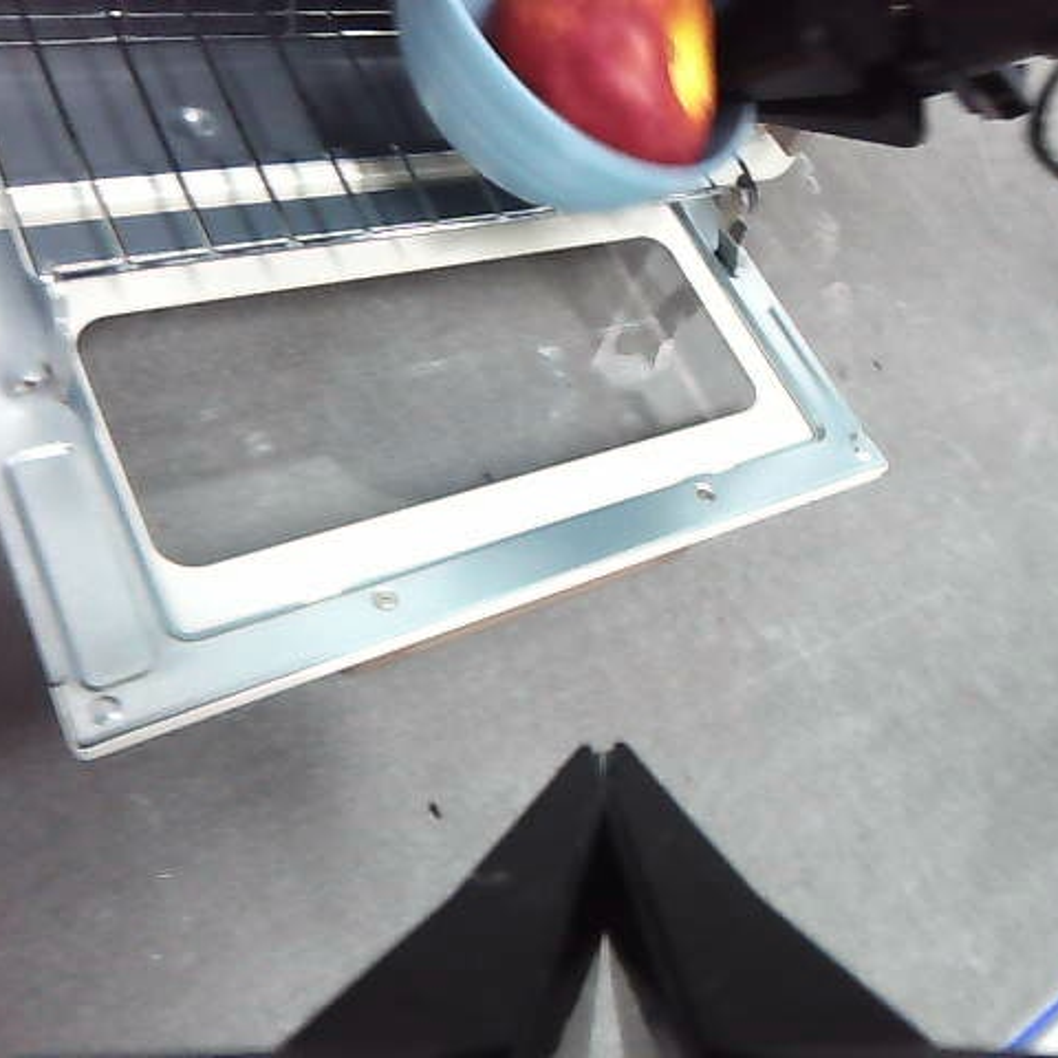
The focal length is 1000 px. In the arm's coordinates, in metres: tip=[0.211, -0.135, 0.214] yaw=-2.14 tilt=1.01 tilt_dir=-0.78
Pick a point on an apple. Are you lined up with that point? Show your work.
Apple: at (624, 67)
Spot straight below the gripper: (382, 1030)
Gap right in the picture ≈ 0.020 m
Gap up in the picture ≈ 0.241 m
Picture right, in the arm's axes = (cos(yaw), sin(yaw)) = (cos(-2.14), sin(-2.14)) = (-0.539, -0.842)
Picture up, in the arm's axes = (-sin(yaw), cos(yaw)) = (0.842, -0.539)
Move = gap right × picture right + gap up × picture up = 0.020 × (-0.539, -0.842) + 0.241 × (0.842, -0.539) = (0.192, -0.147) m
Target = tip + move = (0.211, -0.135) + (0.192, -0.147) = (0.403, -0.282) m
Length of the move = √(0.192² + (-0.147)²) = 0.242 m
Lined up (within 0.02 m)? 0.242 ≥ 0.02, so no
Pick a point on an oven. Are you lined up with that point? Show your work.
Oven: at (311, 402)
Spot straight below the gripper: (382, 1030)
Gap right in the picture ≈ -0.053 m
Gap up in the picture ≈ 0.200 m
Picture right, in the arm's axes = (cos(yaw), sin(yaw)) = (cos(-2.14), sin(-2.14)) = (-0.539, -0.842)
Picture up, in the arm's axes = (-sin(yaw), cos(yaw)) = (0.842, -0.539)
Move = gap right × picture right + gap up × picture up = -0.053 × (-0.539, -0.842) + 0.200 × (0.842, -0.539) = (0.197, -0.063) m
Target = tip + move = (0.211, -0.135) + (0.197, -0.063) = (0.408, -0.198) m
Length of the move = √(0.197² + (-0.063)²) = 0.207 m
Lined up (within 0.02 m)? 0.207 ≥ 0.02, so no
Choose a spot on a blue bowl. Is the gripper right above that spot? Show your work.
Blue bowl: at (483, 109)
Spot straight below the gripper: (382, 1030)
Gap right in the picture ≈ -0.018 m, after correcting for the viewing angle (in raw pixels, the point is right of the landing spot)
Gap up in the picture ≈ 0.226 m
Picture right, in the arm's axes = (cos(yaw), sin(yaw)) = (cos(-2.14), sin(-2.14)) = (-0.539, -0.842)
Picture up, in the arm's axes = (-sin(yaw), cos(yaw)) = (0.842, -0.539)
Move = gap right × picture right + gap up × picture up = -0.018 × (-0.539, -0.842) + 0.226 × (0.842, -0.539) = (0.200, -0.107) m
Target = tip + move = (0.211, -0.135) + (0.200, -0.107) = (0.411, -0.242) m
Length of the move = √(0.200² + (-0.107)²) = 0.227 m
Lined up (within 0.02 m)? 0.227 ≥ 0.02, so no
